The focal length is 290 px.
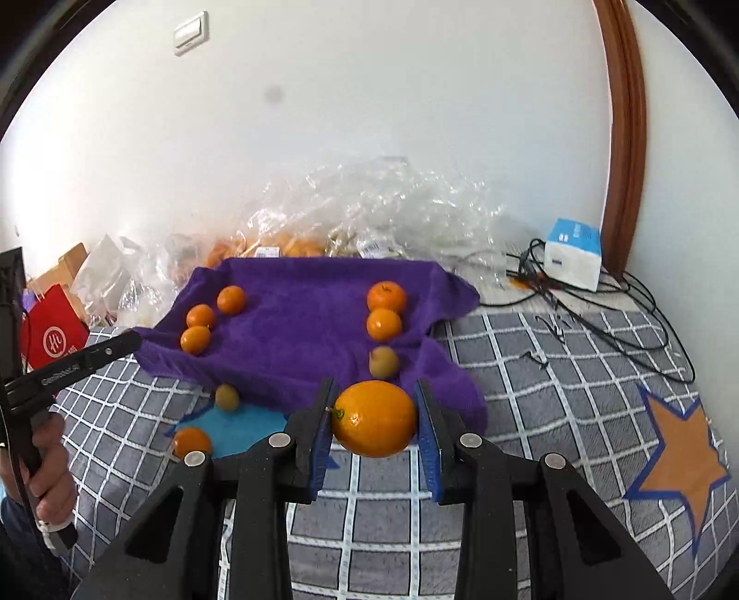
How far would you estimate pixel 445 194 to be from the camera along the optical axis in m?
0.373

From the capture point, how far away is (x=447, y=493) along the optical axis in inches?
2.43

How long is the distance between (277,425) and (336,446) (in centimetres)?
5.5

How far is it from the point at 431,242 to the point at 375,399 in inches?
13.65

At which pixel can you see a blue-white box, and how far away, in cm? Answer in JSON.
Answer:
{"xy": [573, 259], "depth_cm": 31.8}

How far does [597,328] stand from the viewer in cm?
26.0

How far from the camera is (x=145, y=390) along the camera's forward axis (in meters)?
0.247

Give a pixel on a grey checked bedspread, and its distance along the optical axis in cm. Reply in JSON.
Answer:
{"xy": [531, 360], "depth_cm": 23.3}

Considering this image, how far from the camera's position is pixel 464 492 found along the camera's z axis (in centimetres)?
6.2

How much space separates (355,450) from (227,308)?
30.0 cm

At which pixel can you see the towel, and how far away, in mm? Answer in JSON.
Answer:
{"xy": [300, 333], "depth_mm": 304}

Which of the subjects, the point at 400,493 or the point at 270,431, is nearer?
the point at 400,493

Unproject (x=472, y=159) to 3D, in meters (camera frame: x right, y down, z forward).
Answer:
(0.162, -0.257, 0.405)

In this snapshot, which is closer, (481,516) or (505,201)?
(481,516)

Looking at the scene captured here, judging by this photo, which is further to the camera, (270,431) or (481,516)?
(270,431)

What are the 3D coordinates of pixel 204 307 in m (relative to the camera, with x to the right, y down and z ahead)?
(-0.216, -0.008, 0.315)

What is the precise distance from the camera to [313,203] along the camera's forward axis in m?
0.436

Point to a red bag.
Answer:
(51, 333)

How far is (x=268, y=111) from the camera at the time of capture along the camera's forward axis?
38.0 cm

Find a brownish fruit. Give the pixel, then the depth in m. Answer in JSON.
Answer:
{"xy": [227, 397], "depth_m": 0.222}

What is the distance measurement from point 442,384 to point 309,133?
0.444 m

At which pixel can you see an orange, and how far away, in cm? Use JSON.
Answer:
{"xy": [193, 442], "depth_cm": 17.9}

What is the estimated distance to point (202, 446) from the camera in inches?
7.12
